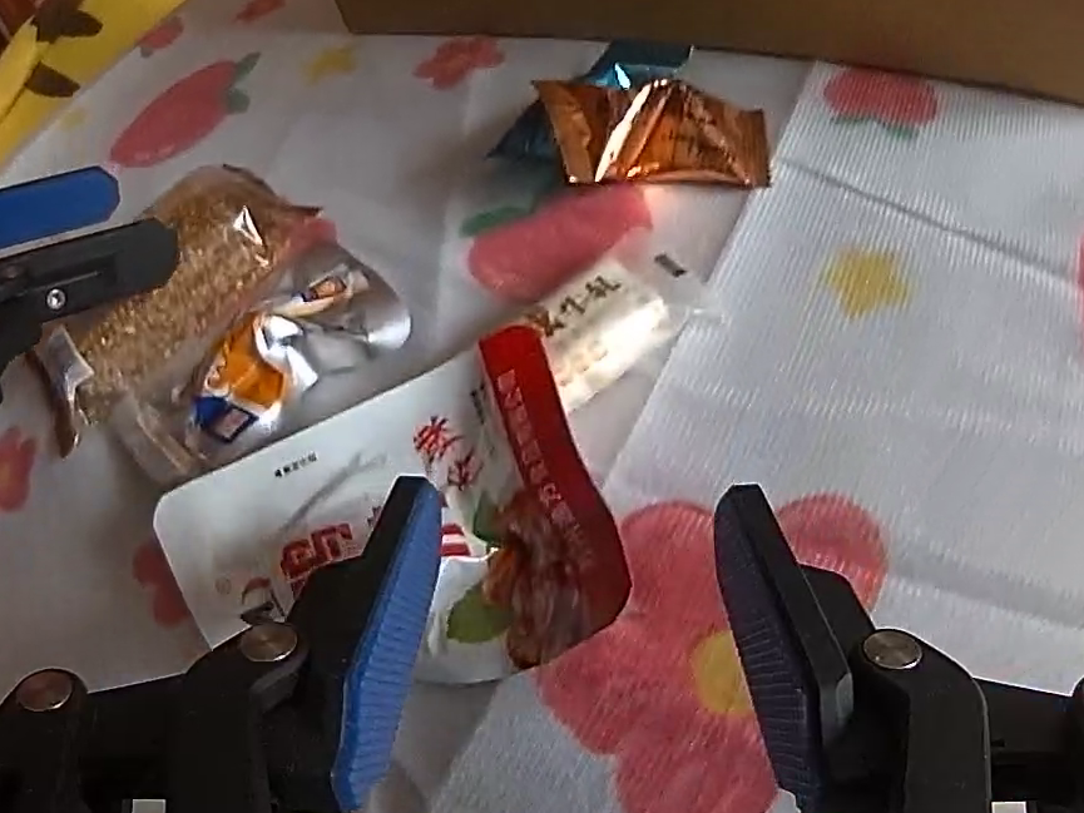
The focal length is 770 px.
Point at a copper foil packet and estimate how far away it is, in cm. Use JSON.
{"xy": [653, 133], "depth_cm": 19.6}
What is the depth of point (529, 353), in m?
0.15
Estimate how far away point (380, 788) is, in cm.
11.5
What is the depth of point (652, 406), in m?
0.16
